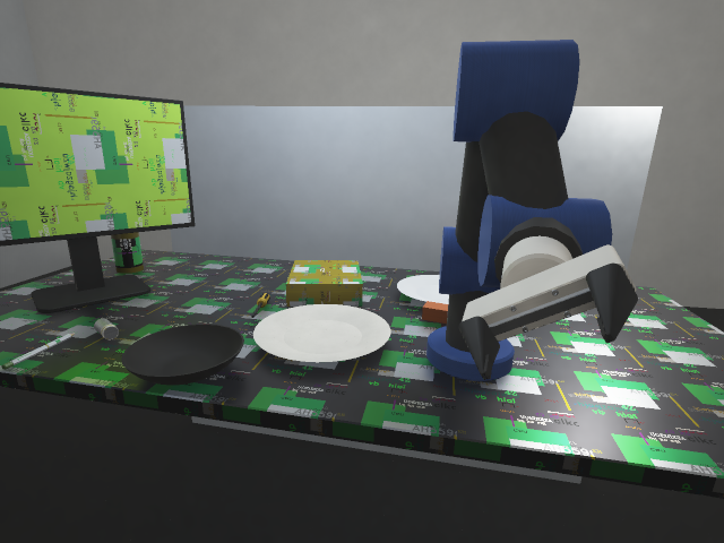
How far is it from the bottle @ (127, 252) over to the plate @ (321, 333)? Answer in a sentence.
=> My estimate is 0.682 meters.
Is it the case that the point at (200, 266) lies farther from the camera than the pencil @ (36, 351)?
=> Yes
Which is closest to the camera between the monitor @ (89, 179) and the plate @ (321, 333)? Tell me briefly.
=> Going with the plate.
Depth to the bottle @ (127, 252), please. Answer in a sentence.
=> That's 1.102 meters.
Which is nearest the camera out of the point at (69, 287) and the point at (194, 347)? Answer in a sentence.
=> It's the point at (194, 347).
